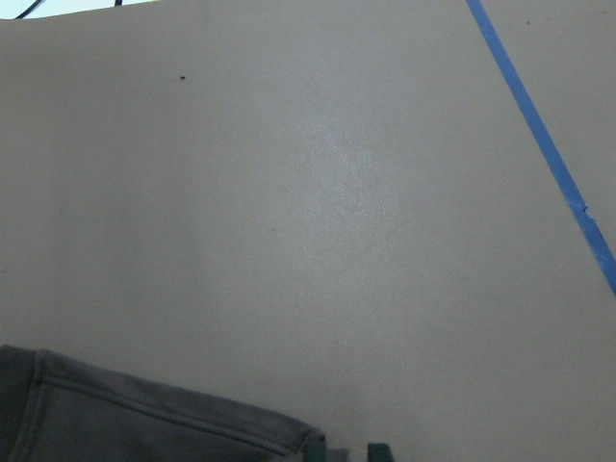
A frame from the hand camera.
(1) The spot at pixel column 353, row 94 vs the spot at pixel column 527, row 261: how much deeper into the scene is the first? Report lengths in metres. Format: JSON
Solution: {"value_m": 0.048}
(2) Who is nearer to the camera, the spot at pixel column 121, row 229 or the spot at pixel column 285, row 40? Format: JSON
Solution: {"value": "spot at pixel column 121, row 229"}
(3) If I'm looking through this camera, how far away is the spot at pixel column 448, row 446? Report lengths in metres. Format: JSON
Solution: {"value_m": 0.206}
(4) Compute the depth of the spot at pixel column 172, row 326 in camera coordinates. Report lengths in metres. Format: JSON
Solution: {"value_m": 0.228}
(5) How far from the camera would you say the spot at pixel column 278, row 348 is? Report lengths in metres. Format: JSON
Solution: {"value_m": 0.224}
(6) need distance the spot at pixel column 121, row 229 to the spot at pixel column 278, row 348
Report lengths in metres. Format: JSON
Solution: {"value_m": 0.111}
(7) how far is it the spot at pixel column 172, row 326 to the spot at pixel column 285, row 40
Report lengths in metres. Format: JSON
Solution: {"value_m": 0.208}
